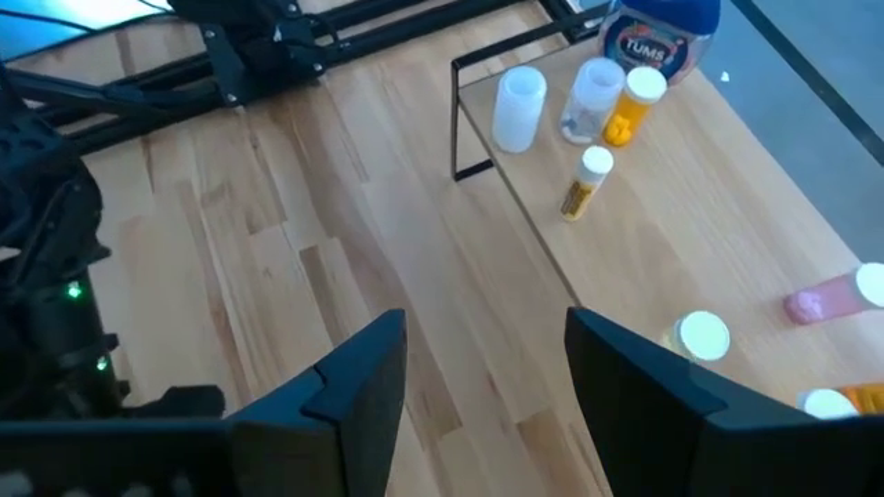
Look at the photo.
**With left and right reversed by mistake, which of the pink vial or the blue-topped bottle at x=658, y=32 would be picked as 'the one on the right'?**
the blue-topped bottle

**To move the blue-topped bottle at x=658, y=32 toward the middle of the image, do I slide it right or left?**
left

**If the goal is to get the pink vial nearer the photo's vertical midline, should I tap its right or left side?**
right

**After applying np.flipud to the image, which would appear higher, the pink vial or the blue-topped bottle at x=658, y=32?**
the pink vial

